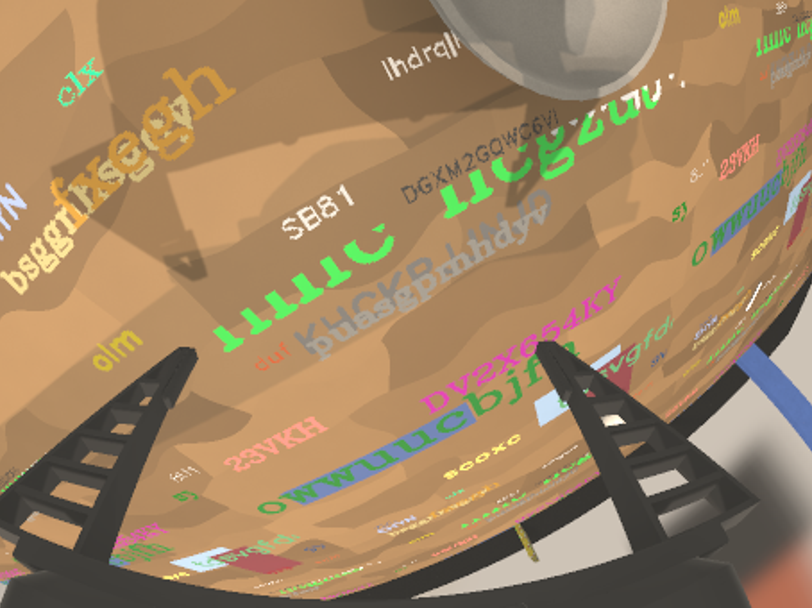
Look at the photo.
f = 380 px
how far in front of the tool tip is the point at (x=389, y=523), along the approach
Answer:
6.6 cm
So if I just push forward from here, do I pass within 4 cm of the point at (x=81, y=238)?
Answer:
no
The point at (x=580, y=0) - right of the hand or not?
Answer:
yes
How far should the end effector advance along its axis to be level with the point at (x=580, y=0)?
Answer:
3.7 cm
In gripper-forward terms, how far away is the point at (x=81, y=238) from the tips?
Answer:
1.2 cm
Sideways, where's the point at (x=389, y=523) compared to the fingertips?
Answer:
right: 1.7 cm
